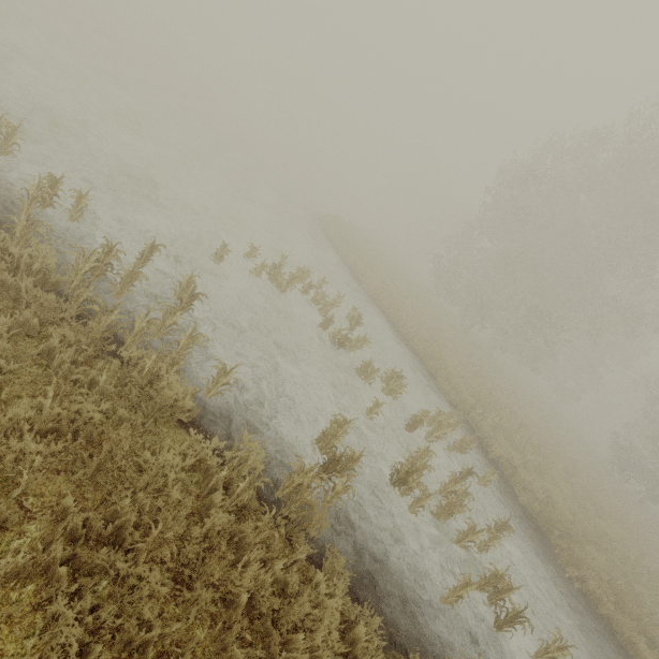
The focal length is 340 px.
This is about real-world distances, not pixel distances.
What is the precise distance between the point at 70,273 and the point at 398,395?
8966 mm

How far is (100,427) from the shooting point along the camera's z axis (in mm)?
3905

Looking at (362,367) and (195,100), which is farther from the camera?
(195,100)

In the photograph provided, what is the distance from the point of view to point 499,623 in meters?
5.85

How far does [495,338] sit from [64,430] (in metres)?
28.5

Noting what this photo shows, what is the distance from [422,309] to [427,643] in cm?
1993

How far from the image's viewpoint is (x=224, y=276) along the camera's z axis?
920 centimetres

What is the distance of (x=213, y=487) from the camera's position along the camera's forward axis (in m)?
4.12

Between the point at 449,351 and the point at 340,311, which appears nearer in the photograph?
the point at 340,311

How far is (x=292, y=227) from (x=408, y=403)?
11373 mm

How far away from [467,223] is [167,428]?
30.9m

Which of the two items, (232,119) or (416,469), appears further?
(232,119)

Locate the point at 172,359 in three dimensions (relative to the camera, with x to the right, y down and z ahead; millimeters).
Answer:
(-1982, 368, 4361)

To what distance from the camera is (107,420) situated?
402 centimetres

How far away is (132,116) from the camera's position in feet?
46.5

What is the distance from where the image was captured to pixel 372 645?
421cm

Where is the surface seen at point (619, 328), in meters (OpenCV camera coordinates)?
(18.16, -0.05, 21.29)

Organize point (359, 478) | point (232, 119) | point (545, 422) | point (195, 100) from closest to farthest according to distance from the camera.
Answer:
point (359, 478) → point (545, 422) → point (195, 100) → point (232, 119)

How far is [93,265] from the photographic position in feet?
17.6

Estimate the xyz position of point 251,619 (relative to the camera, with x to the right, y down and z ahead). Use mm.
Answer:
(-789, 2950, 3542)

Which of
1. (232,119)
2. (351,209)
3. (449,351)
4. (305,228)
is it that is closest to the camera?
(449,351)

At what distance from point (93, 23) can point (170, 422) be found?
33.1 m

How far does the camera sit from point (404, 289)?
26045mm
